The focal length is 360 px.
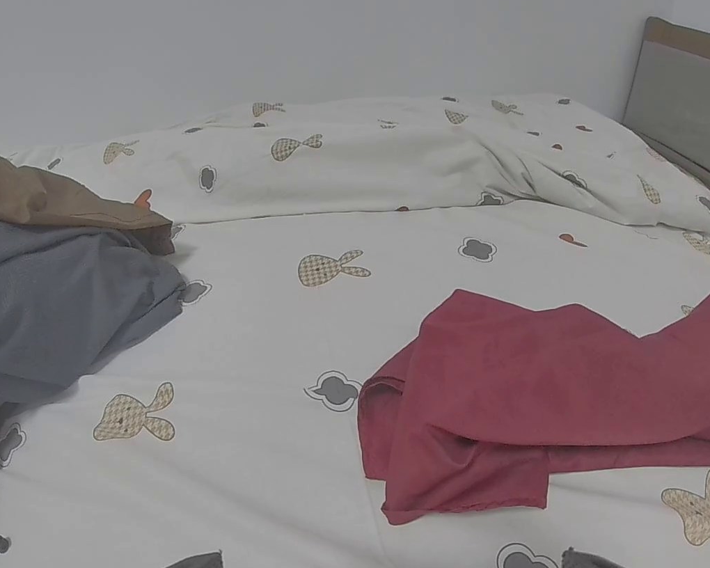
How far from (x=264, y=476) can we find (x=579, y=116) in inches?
39.99

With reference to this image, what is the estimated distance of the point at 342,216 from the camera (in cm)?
52.5

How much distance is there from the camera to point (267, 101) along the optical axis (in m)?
0.918

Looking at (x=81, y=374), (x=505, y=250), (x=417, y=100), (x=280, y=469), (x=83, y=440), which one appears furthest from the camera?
(x=417, y=100)

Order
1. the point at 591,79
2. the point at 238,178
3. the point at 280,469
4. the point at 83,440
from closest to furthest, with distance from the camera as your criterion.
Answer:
the point at 280,469
the point at 83,440
the point at 238,178
the point at 591,79

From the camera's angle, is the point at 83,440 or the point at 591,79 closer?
the point at 83,440

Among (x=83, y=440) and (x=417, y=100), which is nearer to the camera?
(x=83, y=440)

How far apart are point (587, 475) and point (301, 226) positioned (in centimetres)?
44.5

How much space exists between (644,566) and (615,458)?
82mm

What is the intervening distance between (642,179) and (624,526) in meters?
0.543

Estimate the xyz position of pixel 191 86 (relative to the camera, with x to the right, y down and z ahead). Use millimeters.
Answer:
(-410, -516, 867)

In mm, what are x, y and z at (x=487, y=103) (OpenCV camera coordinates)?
(331, -487, 901)

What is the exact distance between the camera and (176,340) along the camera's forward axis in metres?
0.345

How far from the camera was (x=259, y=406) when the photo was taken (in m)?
0.271

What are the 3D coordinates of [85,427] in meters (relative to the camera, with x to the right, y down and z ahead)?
(-0.244, 0.112, 0.265)

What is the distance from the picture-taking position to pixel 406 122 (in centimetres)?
75.7

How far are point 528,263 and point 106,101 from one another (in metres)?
1.057

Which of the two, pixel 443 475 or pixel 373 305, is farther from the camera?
pixel 373 305

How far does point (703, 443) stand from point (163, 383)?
471mm

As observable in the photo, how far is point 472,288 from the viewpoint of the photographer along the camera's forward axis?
37.6 centimetres

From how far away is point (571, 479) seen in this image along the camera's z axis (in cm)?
19.8

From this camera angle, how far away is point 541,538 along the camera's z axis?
0.553ft

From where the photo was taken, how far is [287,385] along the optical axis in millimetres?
287
